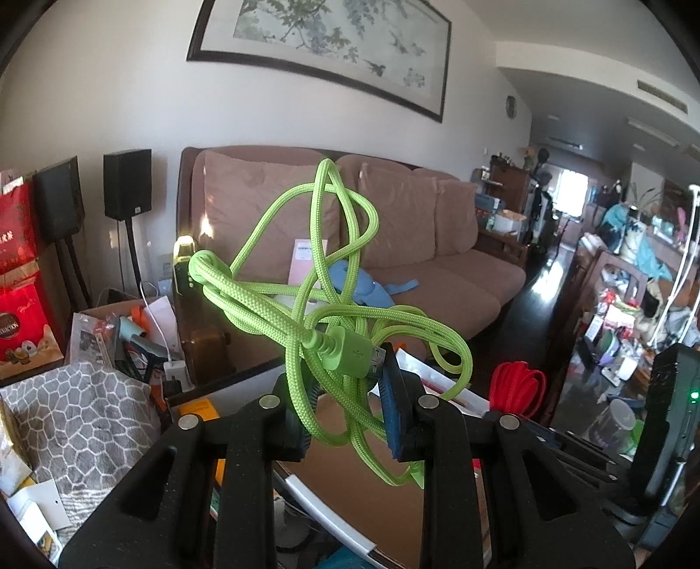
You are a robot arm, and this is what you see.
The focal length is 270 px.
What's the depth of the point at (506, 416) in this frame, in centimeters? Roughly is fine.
About 7 centimeters from the camera.
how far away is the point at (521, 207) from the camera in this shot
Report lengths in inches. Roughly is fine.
Approximately 93 inches.
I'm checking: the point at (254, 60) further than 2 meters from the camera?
No.
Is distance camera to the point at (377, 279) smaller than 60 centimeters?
No.
